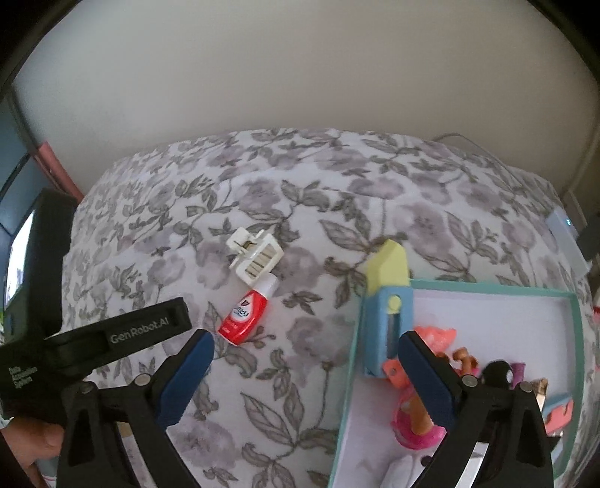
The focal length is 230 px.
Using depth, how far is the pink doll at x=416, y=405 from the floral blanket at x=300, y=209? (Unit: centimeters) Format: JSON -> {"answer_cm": 23.4}
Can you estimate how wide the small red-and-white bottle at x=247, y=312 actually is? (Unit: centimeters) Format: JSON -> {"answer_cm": 2.5}
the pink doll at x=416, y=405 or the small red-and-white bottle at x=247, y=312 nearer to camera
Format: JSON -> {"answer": "pink doll"}
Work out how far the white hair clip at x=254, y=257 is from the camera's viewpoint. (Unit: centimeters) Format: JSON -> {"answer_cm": 20.8}
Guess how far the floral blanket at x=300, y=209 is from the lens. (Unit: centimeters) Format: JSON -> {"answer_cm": 27.2}
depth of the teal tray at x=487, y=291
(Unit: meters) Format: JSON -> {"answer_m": 0.165}
